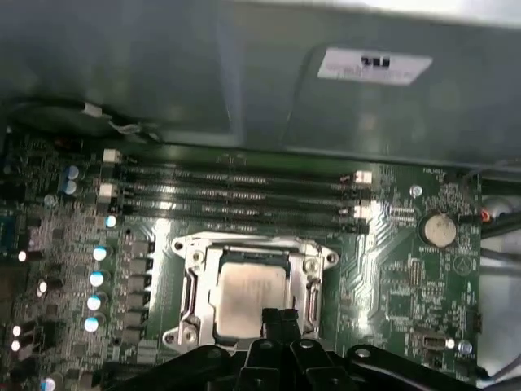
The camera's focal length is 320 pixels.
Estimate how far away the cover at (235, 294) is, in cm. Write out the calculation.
True span ≈ 8.3 cm
Endpoints: (182, 291), (321, 301)
Span in the image = √((321 - 182)² + (301 - 291)²) = 139 px
Depth = focal length · true span / span in the image = 320 · 8.3 / 139 = 19.1 cm
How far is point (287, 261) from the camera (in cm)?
19.4
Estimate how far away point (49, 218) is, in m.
0.20
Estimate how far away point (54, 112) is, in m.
0.16
